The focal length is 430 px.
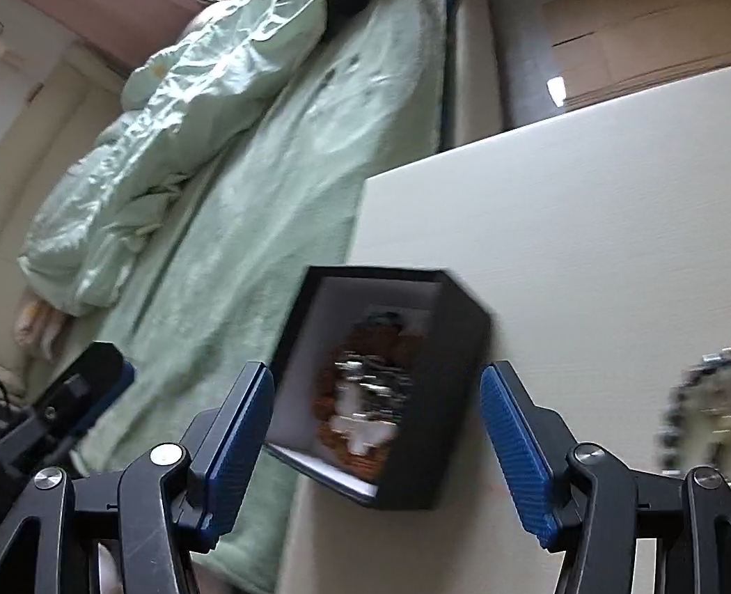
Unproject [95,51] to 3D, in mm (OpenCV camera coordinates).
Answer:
(-1555, -1350, 1787)

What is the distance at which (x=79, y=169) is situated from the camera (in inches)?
45.74

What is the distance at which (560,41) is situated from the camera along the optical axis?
0.887 m

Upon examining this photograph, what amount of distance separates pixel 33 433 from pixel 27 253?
143.9 cm

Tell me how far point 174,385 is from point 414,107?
1.395 ft

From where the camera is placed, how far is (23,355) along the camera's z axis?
4.494 feet

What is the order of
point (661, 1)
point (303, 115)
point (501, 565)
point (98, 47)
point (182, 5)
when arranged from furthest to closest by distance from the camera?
1. point (98, 47)
2. point (182, 5)
3. point (661, 1)
4. point (303, 115)
5. point (501, 565)

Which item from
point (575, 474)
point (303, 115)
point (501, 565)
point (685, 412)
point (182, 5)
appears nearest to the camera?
point (575, 474)

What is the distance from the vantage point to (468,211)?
0.908 ft

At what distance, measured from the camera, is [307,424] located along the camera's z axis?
261 millimetres

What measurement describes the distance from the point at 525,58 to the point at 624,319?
1034 millimetres

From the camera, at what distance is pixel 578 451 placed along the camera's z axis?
77mm

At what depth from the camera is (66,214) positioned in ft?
3.551

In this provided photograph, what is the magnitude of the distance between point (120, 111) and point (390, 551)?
2558 millimetres

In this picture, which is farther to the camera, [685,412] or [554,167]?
[554,167]

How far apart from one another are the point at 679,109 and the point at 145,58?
2389 mm

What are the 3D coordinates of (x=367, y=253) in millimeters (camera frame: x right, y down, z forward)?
(2, -33, 325)

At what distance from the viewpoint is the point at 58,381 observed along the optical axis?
0.129m

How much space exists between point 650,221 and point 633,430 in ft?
0.352

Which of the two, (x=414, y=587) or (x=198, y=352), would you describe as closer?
(x=414, y=587)

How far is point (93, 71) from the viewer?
1841 millimetres

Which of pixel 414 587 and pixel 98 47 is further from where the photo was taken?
pixel 98 47

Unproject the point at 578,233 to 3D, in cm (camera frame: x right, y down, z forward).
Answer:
(11.9, -3.4, 21.6)
